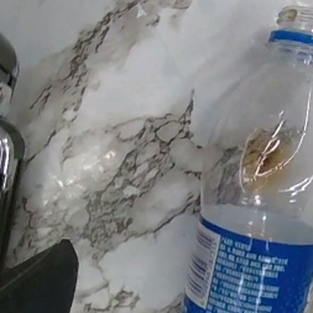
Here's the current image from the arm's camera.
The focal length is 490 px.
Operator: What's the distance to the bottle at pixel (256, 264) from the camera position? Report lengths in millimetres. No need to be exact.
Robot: 187mm.
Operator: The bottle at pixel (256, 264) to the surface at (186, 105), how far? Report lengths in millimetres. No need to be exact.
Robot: 89mm.
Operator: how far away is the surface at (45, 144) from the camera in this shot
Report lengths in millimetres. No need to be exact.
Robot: 248mm.
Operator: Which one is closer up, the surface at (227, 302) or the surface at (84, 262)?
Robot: The surface at (227, 302).
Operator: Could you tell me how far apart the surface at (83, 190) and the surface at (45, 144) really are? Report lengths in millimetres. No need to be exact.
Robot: 29mm.
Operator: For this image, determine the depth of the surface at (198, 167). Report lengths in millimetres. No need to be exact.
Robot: 243mm.
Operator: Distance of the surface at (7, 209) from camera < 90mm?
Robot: No.
